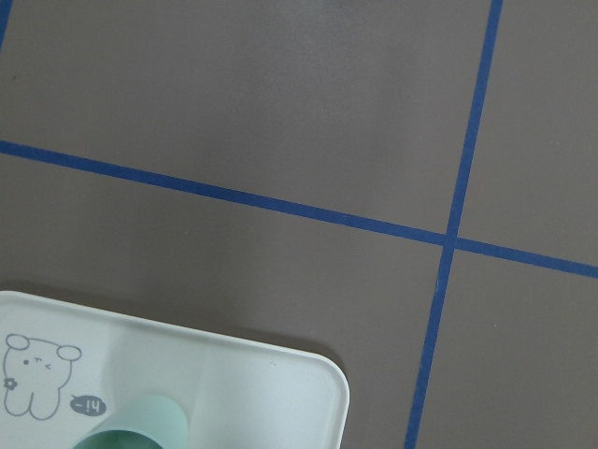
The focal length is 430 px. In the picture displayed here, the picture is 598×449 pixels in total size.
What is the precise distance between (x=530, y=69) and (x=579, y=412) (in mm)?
304

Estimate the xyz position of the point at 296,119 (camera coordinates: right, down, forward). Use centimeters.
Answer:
(-0.2, -8.8, 36.4)

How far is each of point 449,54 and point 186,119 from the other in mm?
233

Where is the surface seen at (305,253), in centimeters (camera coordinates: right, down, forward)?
(0.5, 2.5, 36.3)

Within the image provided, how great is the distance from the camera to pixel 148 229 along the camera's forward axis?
13.97 inches

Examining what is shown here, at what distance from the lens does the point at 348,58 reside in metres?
0.368

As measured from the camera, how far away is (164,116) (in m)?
0.357

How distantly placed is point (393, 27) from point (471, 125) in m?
0.108

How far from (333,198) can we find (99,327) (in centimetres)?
21.8

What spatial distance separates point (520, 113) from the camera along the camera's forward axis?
377mm

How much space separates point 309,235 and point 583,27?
1.009 ft

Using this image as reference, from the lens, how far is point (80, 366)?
347 mm

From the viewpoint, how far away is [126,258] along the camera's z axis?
13.91 inches

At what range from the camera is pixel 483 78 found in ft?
1.232

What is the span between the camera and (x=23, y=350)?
0.344 m

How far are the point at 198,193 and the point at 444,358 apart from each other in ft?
0.826

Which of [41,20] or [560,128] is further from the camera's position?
[560,128]

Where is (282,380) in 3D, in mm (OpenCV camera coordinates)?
(-14, 130, 357)

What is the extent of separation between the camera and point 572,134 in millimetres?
380

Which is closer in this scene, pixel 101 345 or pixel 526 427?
pixel 101 345

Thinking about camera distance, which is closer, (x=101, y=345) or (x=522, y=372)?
(x=101, y=345)
